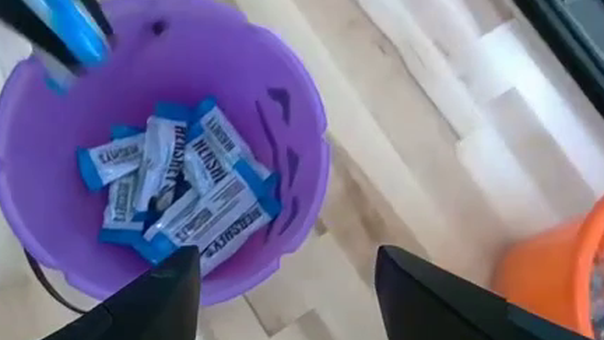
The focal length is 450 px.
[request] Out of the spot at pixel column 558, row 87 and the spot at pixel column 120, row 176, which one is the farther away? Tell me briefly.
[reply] The spot at pixel column 558, row 87 is deeper.
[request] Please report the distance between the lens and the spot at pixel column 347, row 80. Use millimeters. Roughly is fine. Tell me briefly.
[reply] Roughly 411 mm from the viewpoint.
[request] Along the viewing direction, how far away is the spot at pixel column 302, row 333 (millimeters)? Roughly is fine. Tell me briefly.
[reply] It's roughly 354 mm from the lens.
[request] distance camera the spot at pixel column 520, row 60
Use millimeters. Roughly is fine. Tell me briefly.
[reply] 445 mm, roughly.
